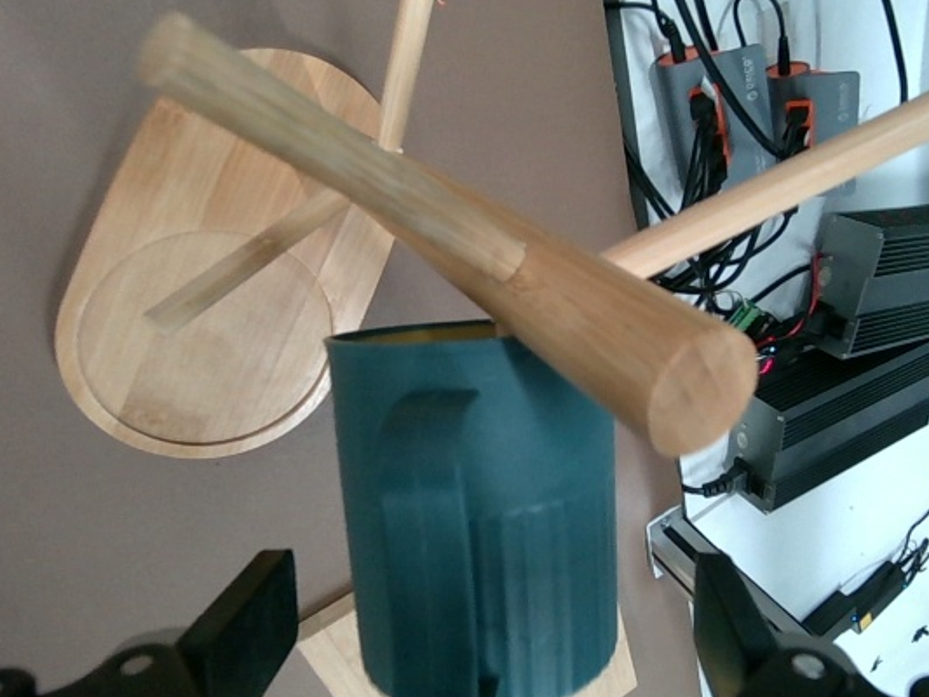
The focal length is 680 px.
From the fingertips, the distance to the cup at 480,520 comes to 24 millimetres.
